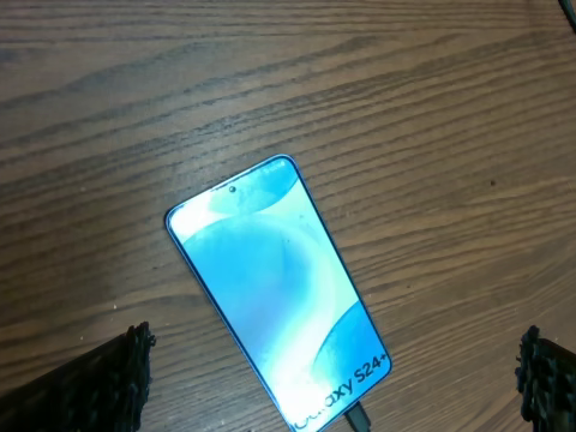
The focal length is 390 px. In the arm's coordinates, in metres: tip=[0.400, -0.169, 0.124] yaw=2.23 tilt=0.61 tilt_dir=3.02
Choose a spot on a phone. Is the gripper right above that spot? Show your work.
Phone: at (247, 228)
Spot straight below the gripper: (232, 272)
Gap right in the image ~ 0.008 m
Gap up in the image ~ 0.023 m
Image right, in the arm's axes = (cos(yaw), sin(yaw)) = (cos(2.23), sin(2.23)) = (-0.612, 0.790)
Image up, in the arm's axes = (-sin(yaw), cos(yaw)) = (-0.790, -0.612)
Move = gap right * image right + gap up * image up = 0.008 * (-0.612, 0.790) + 0.023 * (-0.790, -0.612) = (-0.023, -0.008) m
New position = tip + move = (0.400, -0.169) + (-0.023, -0.008) = (0.377, -0.177) m
Distance to move = sqrt((-0.023)**2 + (-0.008)**2) = 0.024 m
Lined up (within 0.02 m)? 0.024 >= 0.02, so no
